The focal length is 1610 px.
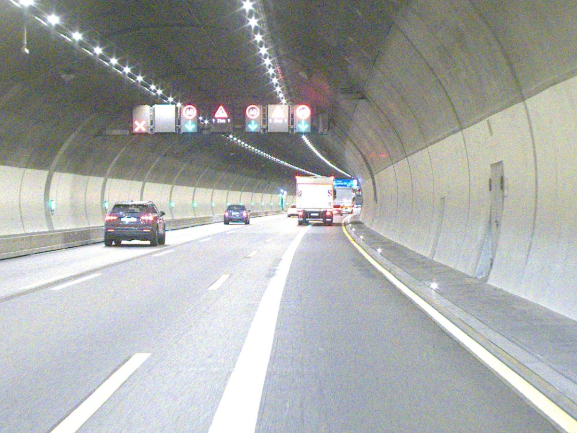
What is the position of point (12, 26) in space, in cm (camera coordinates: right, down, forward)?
(-858, -588, 5029)

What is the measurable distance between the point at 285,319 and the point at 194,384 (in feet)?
23.1

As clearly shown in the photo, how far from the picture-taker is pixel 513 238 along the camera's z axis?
28.4 m

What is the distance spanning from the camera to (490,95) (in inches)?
1180

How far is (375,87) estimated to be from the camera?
55243 millimetres

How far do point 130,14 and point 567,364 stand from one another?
44036 millimetres

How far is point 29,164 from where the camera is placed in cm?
7182

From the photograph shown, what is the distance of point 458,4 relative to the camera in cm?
2708

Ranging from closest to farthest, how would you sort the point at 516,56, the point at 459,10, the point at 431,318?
1. the point at 431,318
2. the point at 516,56
3. the point at 459,10

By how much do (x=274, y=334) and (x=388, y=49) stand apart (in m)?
24.4

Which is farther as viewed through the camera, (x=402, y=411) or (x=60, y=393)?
(x=60, y=393)

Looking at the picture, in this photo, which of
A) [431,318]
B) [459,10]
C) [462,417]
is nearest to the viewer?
[462,417]

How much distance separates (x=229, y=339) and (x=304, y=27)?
117 ft

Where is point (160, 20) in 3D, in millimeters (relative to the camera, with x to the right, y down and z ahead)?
(-4758, -7227, 59910)

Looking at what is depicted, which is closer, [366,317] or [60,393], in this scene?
[60,393]

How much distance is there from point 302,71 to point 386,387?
62398 mm

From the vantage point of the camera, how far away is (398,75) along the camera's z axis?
4506 centimetres

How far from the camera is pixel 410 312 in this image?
71.9ft

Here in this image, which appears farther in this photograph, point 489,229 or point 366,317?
point 489,229

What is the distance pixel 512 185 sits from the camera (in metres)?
29.1

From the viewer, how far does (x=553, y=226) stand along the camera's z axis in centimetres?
2391

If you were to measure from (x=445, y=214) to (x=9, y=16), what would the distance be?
572 inches

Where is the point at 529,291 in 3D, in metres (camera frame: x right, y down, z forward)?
(3.64, 1.13, 24.24)
